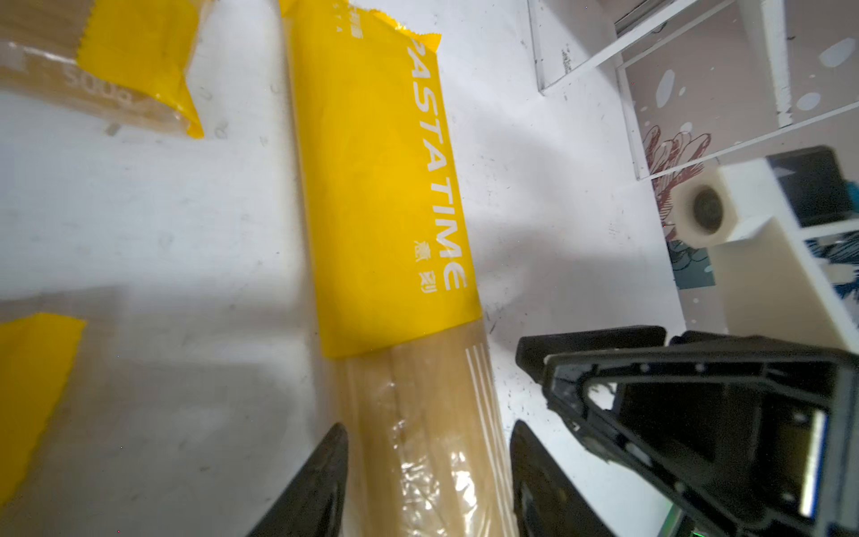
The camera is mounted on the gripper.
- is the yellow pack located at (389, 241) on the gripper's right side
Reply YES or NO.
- NO
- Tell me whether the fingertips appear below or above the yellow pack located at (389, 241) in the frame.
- below
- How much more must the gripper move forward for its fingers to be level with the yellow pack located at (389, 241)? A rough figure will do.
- 5 centimeters
